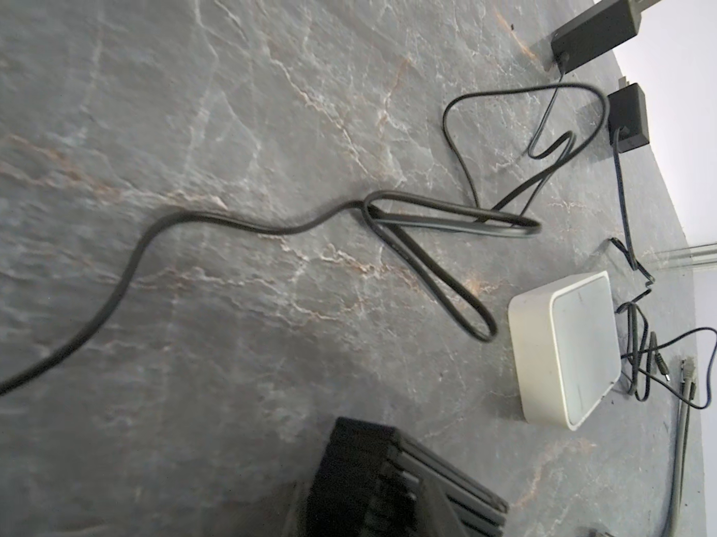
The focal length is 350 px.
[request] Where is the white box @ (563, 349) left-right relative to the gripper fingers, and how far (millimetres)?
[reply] From here, 113 millimetres to the right.
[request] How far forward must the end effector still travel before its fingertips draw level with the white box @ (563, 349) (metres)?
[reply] The white box @ (563, 349): 0.091 metres.
